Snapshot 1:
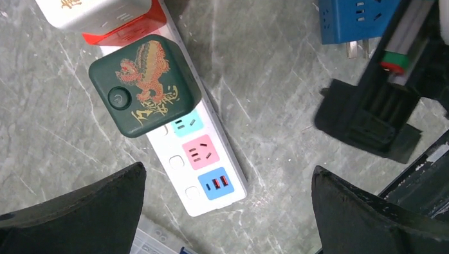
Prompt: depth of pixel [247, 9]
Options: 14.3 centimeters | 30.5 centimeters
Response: 30.5 centimeters

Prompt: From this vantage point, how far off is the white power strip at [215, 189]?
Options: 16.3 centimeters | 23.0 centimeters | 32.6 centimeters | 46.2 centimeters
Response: 32.6 centimeters

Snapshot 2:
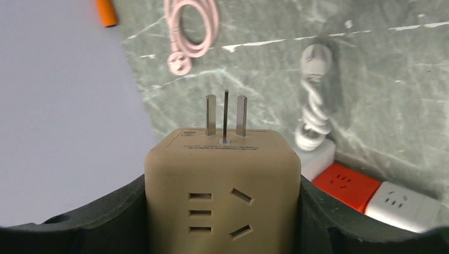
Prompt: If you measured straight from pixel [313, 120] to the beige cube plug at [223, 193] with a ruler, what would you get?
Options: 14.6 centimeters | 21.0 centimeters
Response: 21.0 centimeters

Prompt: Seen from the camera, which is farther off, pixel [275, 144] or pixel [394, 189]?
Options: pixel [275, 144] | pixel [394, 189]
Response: pixel [394, 189]

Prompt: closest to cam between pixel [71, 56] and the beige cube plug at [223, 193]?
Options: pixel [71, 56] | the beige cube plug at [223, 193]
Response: the beige cube plug at [223, 193]

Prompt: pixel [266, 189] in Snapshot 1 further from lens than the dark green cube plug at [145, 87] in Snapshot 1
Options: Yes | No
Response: Yes

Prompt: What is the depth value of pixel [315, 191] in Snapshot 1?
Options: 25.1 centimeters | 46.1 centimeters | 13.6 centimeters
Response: 13.6 centimeters

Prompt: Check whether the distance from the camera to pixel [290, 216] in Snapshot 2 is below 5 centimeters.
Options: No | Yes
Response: No

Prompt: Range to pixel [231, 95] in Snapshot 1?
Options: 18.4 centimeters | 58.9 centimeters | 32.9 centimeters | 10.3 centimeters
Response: 32.9 centimeters

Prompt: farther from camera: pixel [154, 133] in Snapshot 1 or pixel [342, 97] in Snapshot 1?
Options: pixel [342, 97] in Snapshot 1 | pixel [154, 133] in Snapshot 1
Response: pixel [154, 133] in Snapshot 1

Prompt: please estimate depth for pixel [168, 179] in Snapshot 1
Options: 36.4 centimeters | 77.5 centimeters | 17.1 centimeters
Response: 36.4 centimeters

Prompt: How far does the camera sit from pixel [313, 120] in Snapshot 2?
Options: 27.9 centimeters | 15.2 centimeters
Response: 27.9 centimeters

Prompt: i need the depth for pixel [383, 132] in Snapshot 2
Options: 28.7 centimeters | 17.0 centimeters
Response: 28.7 centimeters

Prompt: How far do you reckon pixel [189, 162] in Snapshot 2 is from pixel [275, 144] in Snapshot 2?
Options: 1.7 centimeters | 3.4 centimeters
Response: 3.4 centimeters

